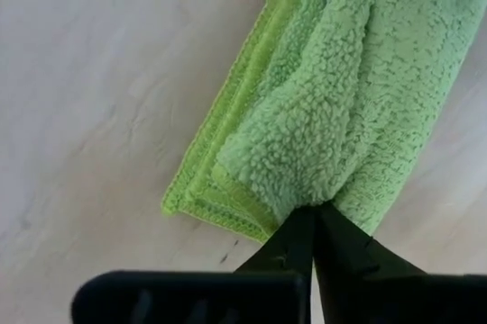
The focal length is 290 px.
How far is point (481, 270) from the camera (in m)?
0.131
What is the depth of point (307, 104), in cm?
9.1
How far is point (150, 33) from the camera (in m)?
0.084
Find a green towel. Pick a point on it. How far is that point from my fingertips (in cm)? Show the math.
Where the fingertips would meet: at (312, 216), depth ≈ 11.0 cm
Green towel: at (316, 129), depth ≈ 9.3 cm
Ahead = object depth - fingertip depth = 9.3 - 11.0 = -1.7 cm
Right of the fingertips ≈ 0.0 cm
Down from the fingertips ≈ -3.1 cm
Straight-line distance = sqrt(ahead^2 + right^2 + down^2) = sqrt((-1.7)^2 + 0.0^2 + (-3.1)^2) = 3.5 cm
